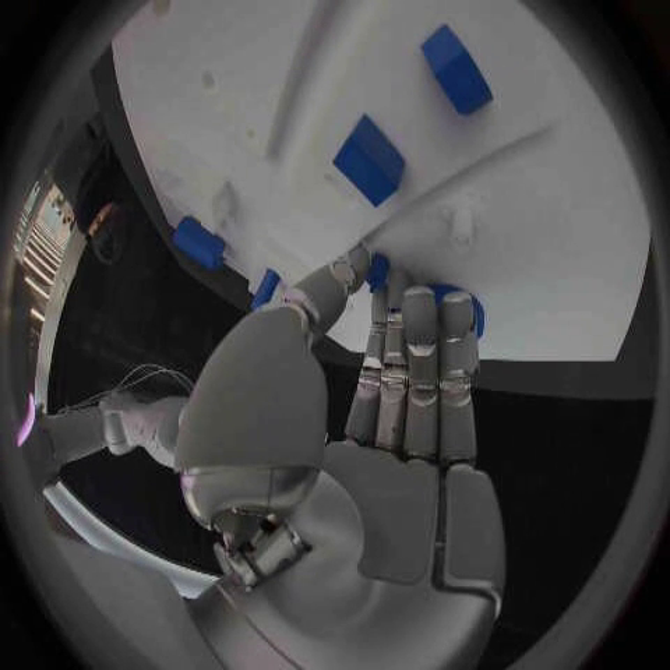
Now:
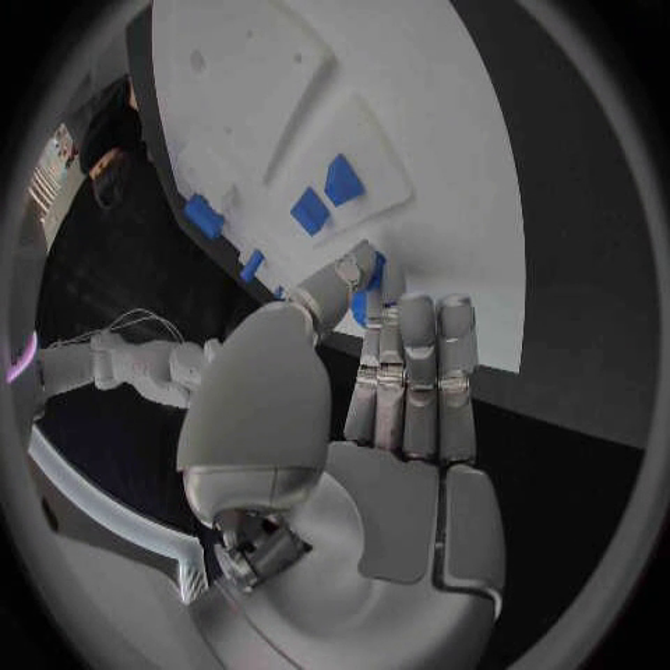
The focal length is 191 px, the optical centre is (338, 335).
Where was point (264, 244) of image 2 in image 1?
[278, 261]
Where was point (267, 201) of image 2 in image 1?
[277, 190]
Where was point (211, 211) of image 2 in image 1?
[206, 233]
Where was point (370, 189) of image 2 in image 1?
[493, 101]
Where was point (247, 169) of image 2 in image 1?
[243, 140]
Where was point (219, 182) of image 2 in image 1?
[208, 185]
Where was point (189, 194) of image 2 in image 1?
[177, 220]
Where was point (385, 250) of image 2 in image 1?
[485, 225]
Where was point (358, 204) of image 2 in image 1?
[464, 135]
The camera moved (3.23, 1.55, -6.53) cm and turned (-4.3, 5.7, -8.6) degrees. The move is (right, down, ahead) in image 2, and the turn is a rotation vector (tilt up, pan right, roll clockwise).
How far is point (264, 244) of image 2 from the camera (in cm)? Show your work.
In image 1: (278, 261)
Lens distortion: too large to triangulate
Depth ~ 22.1 cm
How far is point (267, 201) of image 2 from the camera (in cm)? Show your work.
In image 1: (277, 190)
Lens distortion: too large to triangulate
Depth ~ 16.4 cm
